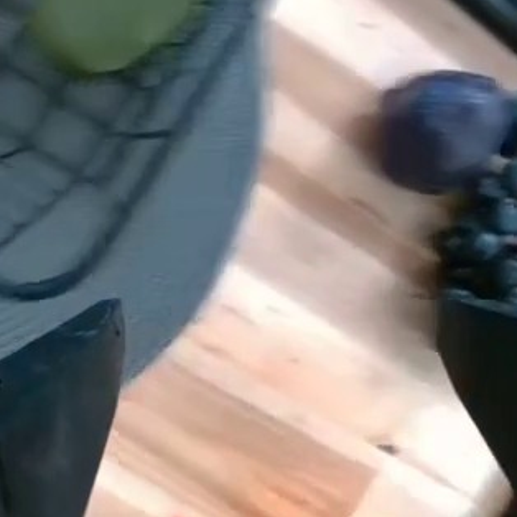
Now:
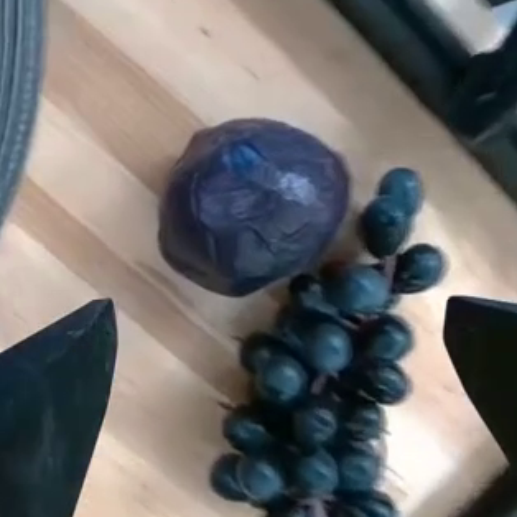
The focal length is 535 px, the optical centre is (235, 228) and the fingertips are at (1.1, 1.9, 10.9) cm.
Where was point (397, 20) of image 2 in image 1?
out of view
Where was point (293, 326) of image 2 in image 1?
[475, 213]
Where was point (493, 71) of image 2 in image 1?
out of view
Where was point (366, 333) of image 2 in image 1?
out of view
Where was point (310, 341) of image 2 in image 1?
[493, 218]
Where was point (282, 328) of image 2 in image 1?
[459, 222]
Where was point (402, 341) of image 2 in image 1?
out of view
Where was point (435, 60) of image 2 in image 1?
out of view
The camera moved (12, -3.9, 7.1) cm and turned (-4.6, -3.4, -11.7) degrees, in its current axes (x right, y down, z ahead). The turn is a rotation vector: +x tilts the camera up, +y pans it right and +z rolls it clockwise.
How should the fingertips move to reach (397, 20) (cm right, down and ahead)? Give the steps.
Match in image 1: out of view, so can't triangulate
Depth by eye ≈ 18.8 cm
Right of the camera = (x - centre x) · depth / focal length = (397 - 235) · 18.8 / 535 = 5.7 cm
Down from the camera = (y - centre y) · depth / focal length = (20 - 228) · 18.8 / 535 = -7.3 cm
Offset = (right, down, depth) - fingertips = (5.7, -7.3, 18.8) - (1.1, 1.9, 10.9) = (4.6, -9.2, 7.9) cm
If I closed now, would that point be between the fingertips? no
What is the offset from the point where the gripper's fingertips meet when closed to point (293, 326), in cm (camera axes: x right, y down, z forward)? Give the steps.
Match in image 1: (475, 213)
Lens distortion: small
Corrected for the turn = (475, 213) rotated by (4.6, 3.4, 11.7) degrees = (517, 223)
Shift in x = 517 - 293 = 224 px
Pixels from centre = 517 - 235 = 282 px
Depth = (focal length · move right - pixels from centre · move ahead) / shift = (535 · 12 - 282 · 7.1) / 224 = (6420 - 2002.2) / 224 = 4417.8 / 224 = 19.7 cm
Right of the camera = (x - centre x) · depth / focal length = (293 - 235) · 19.7 / 535 = 2.1 cm
Down from the camera = (y - centre y) · depth / focal length = (326 - 228) · 19.7 / 535 = 3.6 cm
Offset = (right, down, depth) - fingertips = (2.1, 3.6, 19.7) - (1.1, 1.9, 10.9) = (1.0, 1.7, 8.8) cm
If I closed now, would that point be between the fingertips? no
